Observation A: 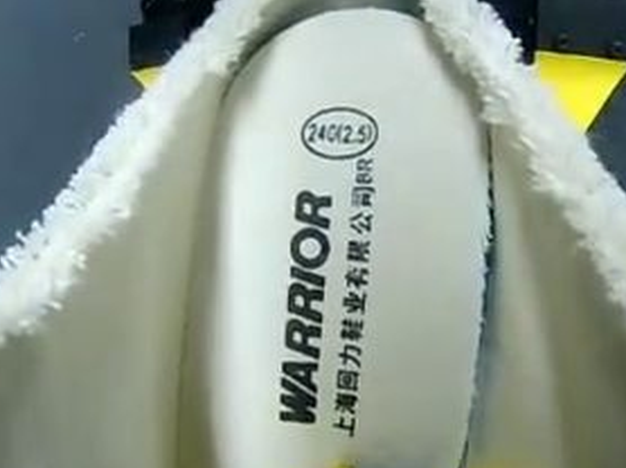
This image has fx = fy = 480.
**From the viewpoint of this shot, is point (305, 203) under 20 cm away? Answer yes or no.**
Yes

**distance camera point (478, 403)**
8.9 cm

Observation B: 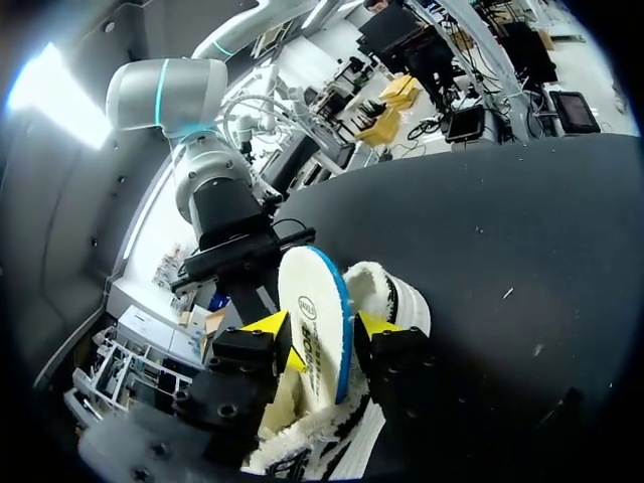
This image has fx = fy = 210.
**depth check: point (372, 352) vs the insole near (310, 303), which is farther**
The insole near (310, 303)

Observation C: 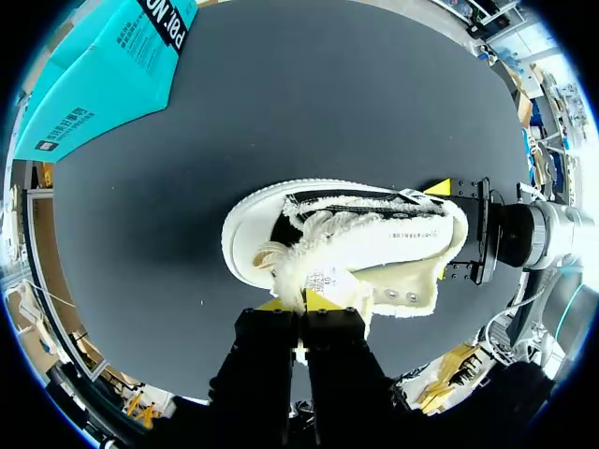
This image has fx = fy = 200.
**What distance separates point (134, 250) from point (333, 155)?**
26.5 cm

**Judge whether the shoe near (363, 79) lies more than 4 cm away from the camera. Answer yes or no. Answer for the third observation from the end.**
Yes

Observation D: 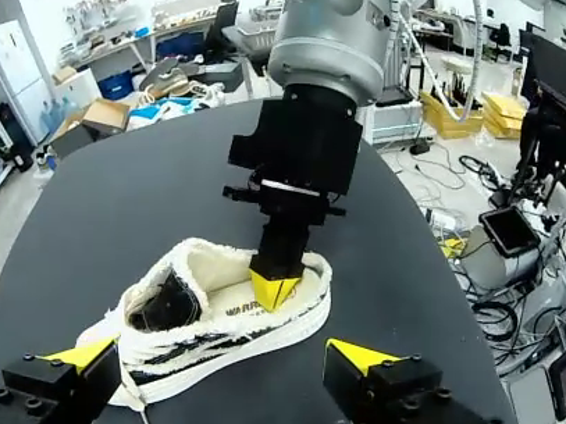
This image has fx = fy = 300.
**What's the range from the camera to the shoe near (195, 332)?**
16.8 cm

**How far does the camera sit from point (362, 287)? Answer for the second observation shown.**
14.5 cm

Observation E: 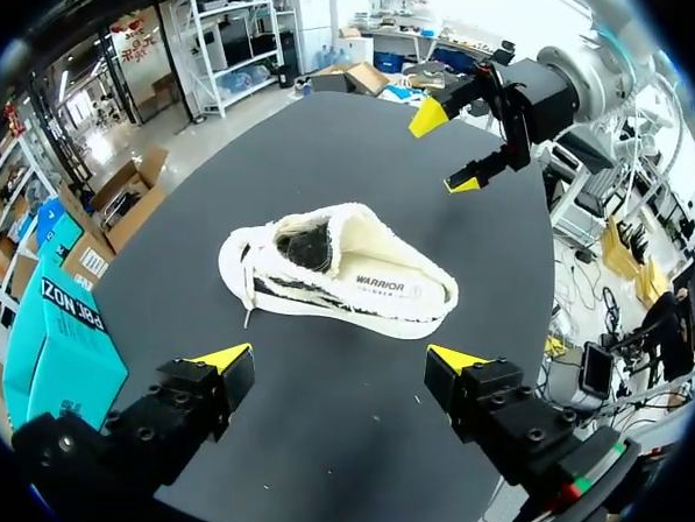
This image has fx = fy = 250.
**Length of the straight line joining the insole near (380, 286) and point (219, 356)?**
19.1 cm

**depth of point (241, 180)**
39.6 cm

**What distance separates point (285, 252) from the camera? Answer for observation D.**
24.3 cm

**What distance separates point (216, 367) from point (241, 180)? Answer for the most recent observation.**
39.7 cm

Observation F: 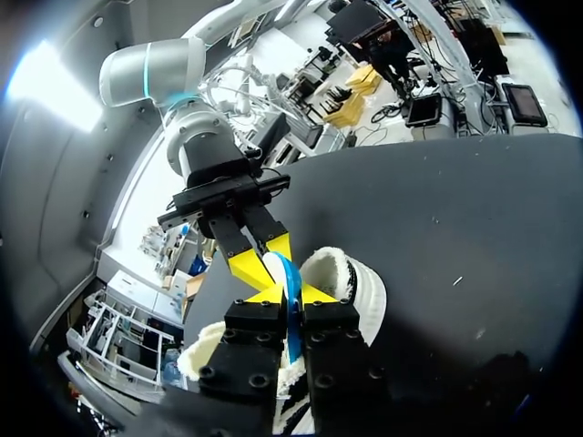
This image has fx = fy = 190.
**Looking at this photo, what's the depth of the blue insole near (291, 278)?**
10.5 cm

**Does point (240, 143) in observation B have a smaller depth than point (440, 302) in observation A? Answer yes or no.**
No

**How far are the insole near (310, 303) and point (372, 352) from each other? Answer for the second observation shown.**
4.2 cm

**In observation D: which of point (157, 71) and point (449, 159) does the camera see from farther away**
Point (449, 159)

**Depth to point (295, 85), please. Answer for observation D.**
21.0 cm

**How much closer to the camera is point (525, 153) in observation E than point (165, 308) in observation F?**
278.4 cm

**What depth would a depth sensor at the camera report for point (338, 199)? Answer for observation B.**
35.5 cm

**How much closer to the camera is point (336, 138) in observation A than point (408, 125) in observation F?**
65.2 cm

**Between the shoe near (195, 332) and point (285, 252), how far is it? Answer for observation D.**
10.3 cm

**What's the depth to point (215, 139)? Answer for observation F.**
19.4 cm

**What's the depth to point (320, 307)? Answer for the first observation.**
9.8 cm

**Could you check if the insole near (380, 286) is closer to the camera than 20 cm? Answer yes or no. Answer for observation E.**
No

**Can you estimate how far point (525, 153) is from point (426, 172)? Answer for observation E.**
20.7 cm

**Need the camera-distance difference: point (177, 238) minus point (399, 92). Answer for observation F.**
285.2 cm

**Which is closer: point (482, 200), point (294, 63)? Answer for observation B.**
Point (482, 200)

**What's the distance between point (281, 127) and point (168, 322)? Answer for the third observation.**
28.1 cm

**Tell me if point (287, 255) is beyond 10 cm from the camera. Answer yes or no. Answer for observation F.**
Yes

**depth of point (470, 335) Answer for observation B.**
10.1 cm

